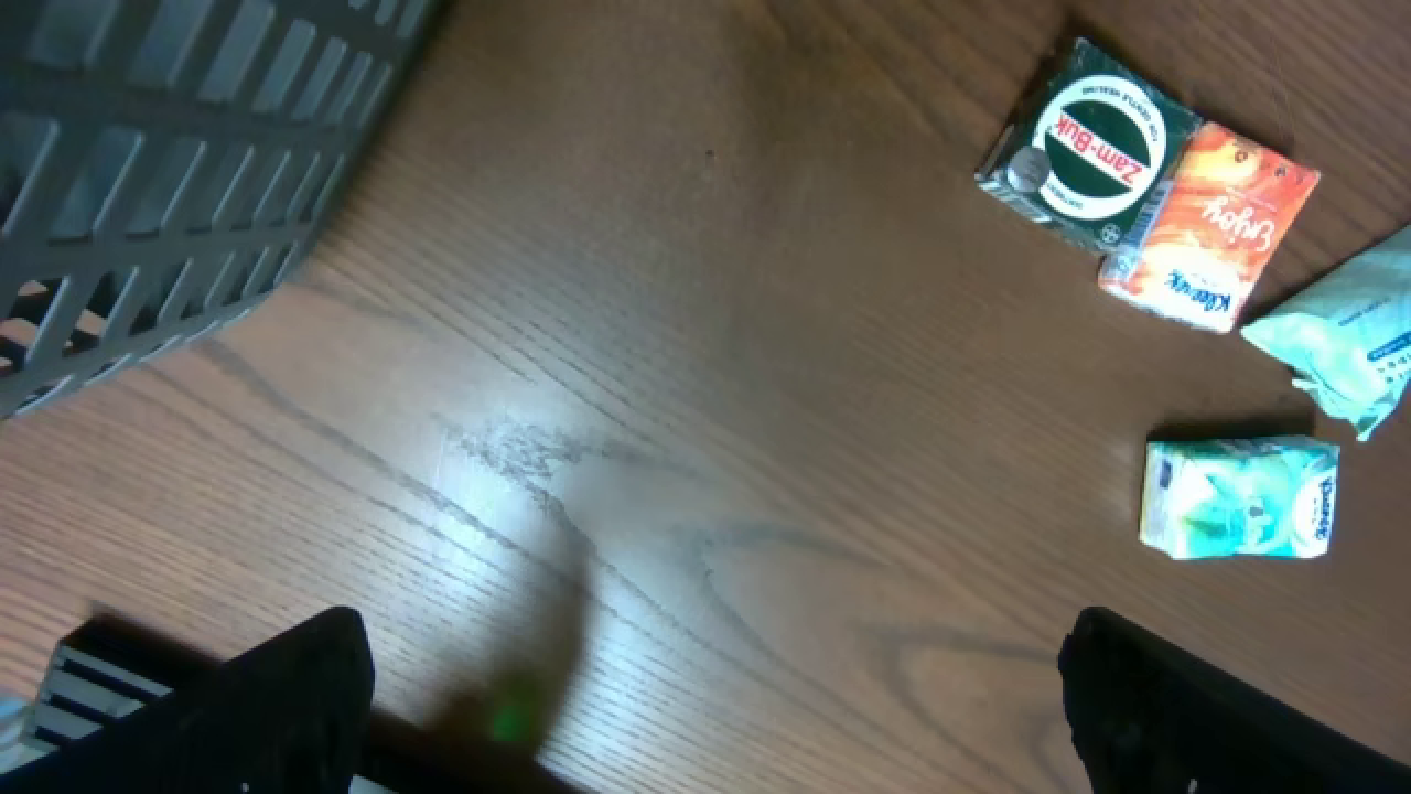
(1) Can you estimate how wide the orange box at column 1182, row 272 actually is (cm)?
Solution: 5.1 centimetres
(2) how wide the green Zam-Buk box at column 1090, row 144 is (cm)?
Solution: 7.0 centimetres
(3) What distance separates the green Zam-Buk box at column 1090, row 144 from the camera (cm)?
Solution: 28.8 centimetres
